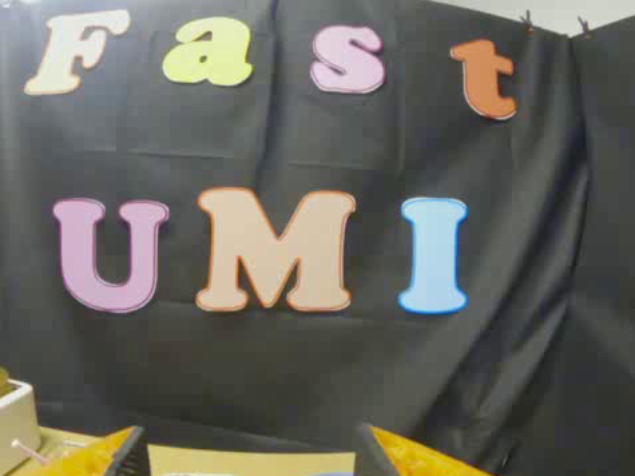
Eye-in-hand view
[request] How far is the point at (334,11) from me, looking through this camera? Reply in plain English.
[reply] 44 inches or so.
[request] Could you estimate how far the point at (213,297) is from the camera? Reply in plain English.
[reply] Approximately 38 inches.
[request] Let me check the distance from the point at (334,11) to the point at (294,189). Reply in plain English.
[reply] Somewhere around 25 inches.
[request] please estimate depth for the point at (534,142)
Reply in plain English.
[reply] 41 inches or so.
[request] Depth estimate for the point at (489,115), please. Reply in plain English.
[reply] Around 43 inches.
[request] How much is the distance from the point at (51,419) to the point at (198,316)? Reply in plain English.
[reply] Roughly 22 inches in a straight line.
[request] need distance the point at (534,142) to the point at (213,297)
Reply in plain English.
[reply] approx 37 inches
